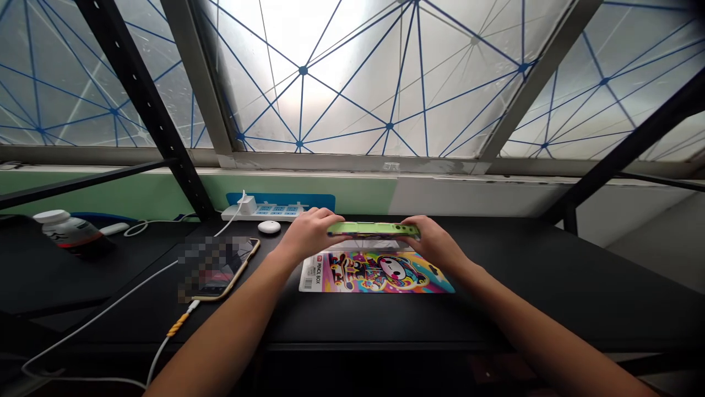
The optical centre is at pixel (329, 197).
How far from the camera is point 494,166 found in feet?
2.024

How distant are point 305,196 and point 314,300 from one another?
364 mm

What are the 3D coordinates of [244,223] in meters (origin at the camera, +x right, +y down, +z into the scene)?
(-0.249, 0.103, 0.511)

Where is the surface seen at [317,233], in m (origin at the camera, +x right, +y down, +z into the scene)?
(-0.020, 0.083, 0.293)

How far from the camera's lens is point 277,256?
0.273 metres

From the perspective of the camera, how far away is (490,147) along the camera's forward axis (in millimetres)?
540

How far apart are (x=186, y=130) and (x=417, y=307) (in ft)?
2.723

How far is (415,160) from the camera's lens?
57.2 centimetres

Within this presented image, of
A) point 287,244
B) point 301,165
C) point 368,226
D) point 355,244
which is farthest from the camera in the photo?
point 355,244

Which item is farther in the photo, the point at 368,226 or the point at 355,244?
the point at 355,244

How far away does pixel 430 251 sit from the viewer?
1.006ft

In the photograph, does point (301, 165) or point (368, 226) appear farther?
point (301, 165)

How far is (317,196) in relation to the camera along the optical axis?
0.567m

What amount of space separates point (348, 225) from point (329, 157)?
326 mm

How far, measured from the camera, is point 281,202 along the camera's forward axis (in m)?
0.576

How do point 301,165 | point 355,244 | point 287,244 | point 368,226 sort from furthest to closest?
point 355,244, point 301,165, point 368,226, point 287,244

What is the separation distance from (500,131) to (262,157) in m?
0.721

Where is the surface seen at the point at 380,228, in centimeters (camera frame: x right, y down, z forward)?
(10.3, 8.6, 35.2)

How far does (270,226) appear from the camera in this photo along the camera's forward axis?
1.524ft

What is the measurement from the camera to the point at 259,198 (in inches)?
22.53

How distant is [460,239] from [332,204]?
1.671ft

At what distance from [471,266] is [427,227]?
10.0cm
